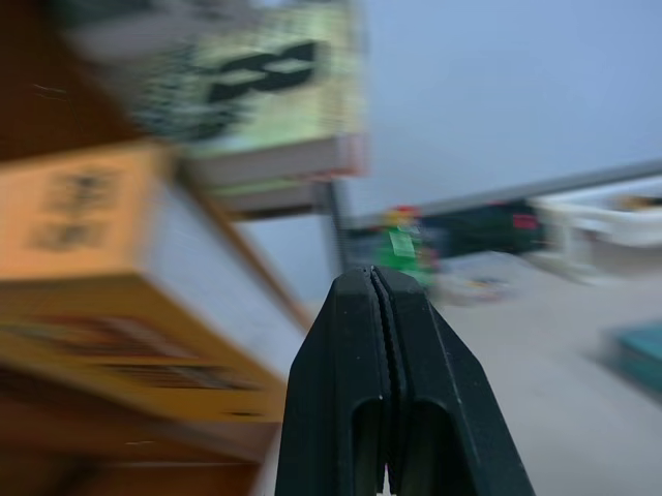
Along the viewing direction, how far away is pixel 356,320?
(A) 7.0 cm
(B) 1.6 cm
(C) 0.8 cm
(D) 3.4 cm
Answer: A
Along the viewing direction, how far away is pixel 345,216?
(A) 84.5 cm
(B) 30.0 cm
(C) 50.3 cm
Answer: A
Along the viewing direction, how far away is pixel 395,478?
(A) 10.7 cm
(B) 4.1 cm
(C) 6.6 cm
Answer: C
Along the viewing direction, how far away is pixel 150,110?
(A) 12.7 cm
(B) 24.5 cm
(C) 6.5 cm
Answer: B
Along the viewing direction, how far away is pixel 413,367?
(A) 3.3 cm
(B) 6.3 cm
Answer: B
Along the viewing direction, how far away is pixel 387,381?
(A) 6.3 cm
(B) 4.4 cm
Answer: A
